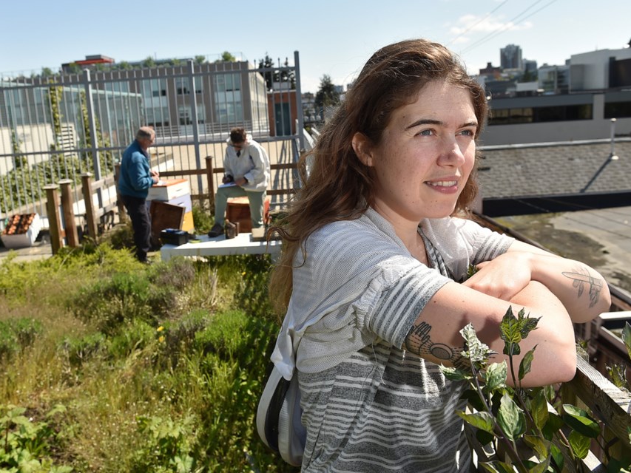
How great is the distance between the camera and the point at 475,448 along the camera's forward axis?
4.21 feet

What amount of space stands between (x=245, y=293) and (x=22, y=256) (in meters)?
5.51

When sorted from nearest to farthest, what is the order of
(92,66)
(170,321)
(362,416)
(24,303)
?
(362,416)
(170,321)
(24,303)
(92,66)

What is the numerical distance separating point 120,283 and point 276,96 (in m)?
7.73

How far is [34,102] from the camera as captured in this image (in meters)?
11.9

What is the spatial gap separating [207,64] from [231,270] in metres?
8.05

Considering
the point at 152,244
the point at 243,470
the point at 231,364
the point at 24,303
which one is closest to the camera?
the point at 243,470

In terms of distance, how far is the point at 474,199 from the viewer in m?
1.97

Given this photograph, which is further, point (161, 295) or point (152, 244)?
point (152, 244)

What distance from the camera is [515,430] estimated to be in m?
0.89

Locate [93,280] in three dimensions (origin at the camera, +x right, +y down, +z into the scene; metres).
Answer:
(-2.35, 0.47, 6.05)

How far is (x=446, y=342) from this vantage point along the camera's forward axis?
3.79 feet

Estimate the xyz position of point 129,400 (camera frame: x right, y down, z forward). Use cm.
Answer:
(-116, 103, 358)

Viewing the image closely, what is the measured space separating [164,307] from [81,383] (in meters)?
1.41

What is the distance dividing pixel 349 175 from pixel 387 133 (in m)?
0.16

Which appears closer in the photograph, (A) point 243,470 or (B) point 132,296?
(A) point 243,470

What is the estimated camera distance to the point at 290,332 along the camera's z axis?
140 centimetres

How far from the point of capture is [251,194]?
8.63 metres

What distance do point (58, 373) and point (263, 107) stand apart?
1059cm

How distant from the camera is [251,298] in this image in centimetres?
551

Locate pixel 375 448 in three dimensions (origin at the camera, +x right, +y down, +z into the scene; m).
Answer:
(0.14, 0.50, 1.36)

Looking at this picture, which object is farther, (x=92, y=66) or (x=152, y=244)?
(x=92, y=66)

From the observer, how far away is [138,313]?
17.0 feet
